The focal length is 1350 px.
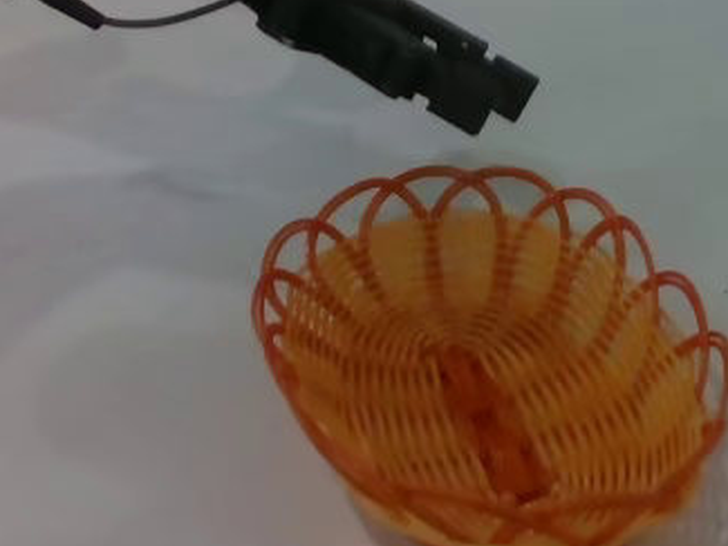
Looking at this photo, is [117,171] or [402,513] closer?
[402,513]

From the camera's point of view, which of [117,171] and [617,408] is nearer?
[617,408]

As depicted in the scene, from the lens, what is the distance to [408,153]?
579mm

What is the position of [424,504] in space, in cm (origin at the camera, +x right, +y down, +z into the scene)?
(1.5, 5.6, 33.1)

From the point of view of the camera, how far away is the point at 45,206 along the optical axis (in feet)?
1.908

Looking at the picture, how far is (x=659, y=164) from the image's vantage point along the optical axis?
545mm

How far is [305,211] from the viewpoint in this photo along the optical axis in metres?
0.550

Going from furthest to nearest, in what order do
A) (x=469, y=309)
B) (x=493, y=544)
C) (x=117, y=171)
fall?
(x=117, y=171) → (x=469, y=309) → (x=493, y=544)

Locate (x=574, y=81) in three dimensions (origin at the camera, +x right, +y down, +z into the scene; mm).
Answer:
(97, -88, 617)

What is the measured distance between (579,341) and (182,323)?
14.9 centimetres

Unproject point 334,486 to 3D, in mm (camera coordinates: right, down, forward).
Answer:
(-8, 64, 411)

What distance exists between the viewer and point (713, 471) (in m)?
0.392

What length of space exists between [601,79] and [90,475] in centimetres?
30.6

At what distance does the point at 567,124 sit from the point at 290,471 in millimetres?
235

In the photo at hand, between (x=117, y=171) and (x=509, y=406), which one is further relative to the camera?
(x=117, y=171)

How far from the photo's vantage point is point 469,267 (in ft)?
1.504

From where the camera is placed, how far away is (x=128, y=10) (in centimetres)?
76.1

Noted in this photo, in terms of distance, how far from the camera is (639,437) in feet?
1.264

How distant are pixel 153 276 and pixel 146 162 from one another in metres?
0.095

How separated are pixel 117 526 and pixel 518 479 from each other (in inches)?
4.65

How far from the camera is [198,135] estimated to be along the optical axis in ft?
2.029

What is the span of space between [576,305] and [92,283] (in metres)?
0.193

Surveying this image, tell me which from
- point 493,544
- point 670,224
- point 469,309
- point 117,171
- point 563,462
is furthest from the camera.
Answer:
point 117,171
